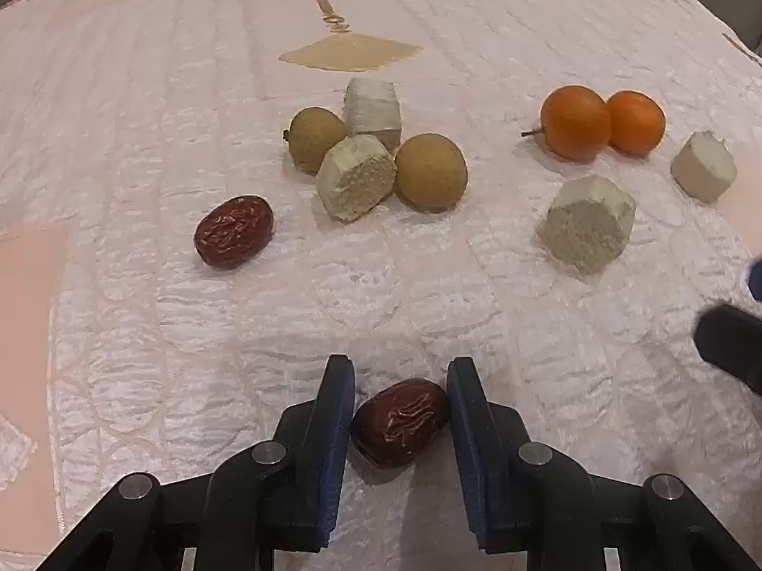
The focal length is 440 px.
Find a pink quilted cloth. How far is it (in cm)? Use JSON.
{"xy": [152, 301], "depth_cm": 13.5}
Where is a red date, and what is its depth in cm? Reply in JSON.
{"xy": [402, 421], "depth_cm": 10.6}
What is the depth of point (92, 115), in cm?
18.8
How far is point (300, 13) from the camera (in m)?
0.246
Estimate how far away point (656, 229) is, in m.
0.168
